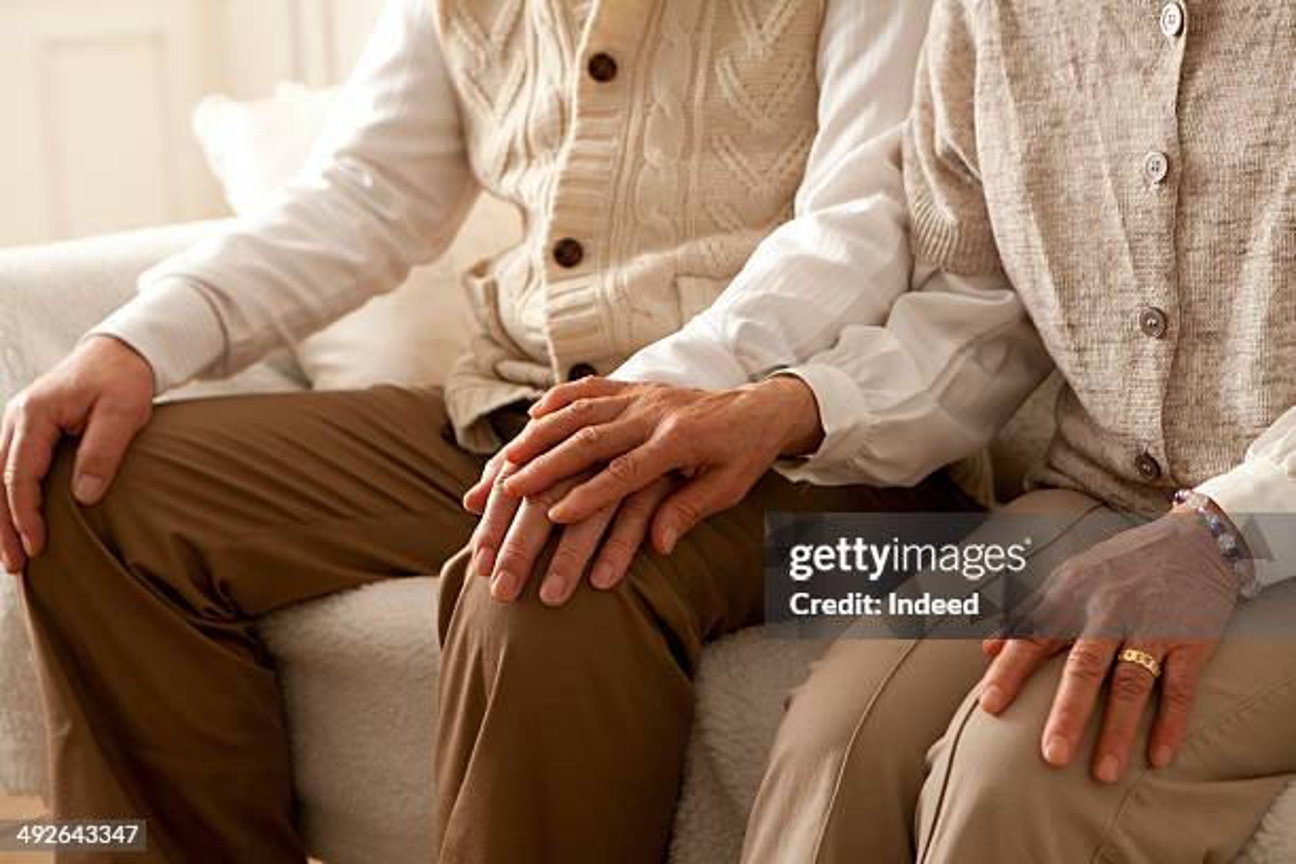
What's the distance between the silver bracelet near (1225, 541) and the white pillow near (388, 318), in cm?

I'd say 94.8 centimeters.

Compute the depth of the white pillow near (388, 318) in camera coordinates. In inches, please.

About 101.9 inches from the camera.

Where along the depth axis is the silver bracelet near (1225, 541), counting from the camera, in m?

It's roughly 1.857 meters from the lens.

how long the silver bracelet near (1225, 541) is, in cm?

It comes to about 7.6 centimeters.

